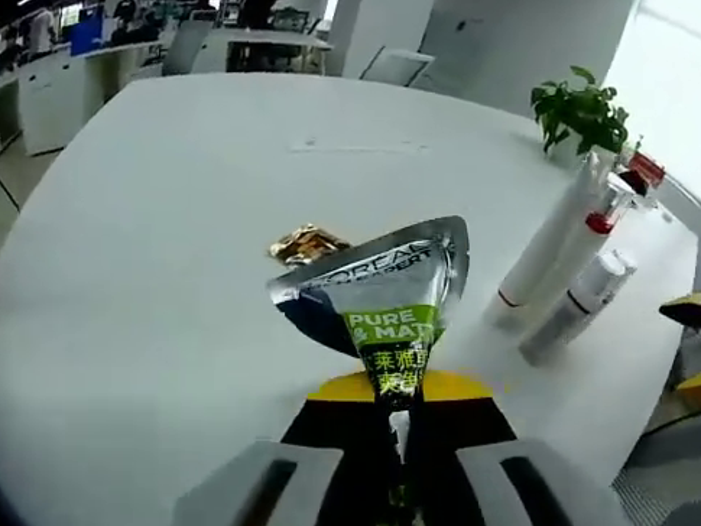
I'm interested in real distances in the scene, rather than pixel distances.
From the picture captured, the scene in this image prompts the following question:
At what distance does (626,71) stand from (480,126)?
76.55 inches

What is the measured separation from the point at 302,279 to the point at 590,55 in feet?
9.253

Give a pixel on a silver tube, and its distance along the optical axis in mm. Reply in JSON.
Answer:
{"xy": [382, 296], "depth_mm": 123}

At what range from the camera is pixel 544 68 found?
1.854m

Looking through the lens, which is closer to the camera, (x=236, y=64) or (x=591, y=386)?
(x=591, y=386)

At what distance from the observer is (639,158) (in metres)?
0.951

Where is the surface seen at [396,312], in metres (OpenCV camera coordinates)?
(0.017, 0.019, 0.114)

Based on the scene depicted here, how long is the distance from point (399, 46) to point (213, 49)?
177.1cm

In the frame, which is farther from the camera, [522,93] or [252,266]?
[522,93]

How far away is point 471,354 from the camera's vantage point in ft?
0.806

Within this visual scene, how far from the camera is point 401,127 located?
637 millimetres

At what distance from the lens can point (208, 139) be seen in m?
0.440

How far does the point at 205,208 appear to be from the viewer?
32.1 cm

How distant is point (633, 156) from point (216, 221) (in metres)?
1.762

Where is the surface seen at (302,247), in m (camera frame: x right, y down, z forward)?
(-0.048, -0.015, 0.303)

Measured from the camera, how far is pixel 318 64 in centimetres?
258.5

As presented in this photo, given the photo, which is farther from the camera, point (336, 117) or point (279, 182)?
point (336, 117)

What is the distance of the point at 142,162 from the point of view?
0.361m
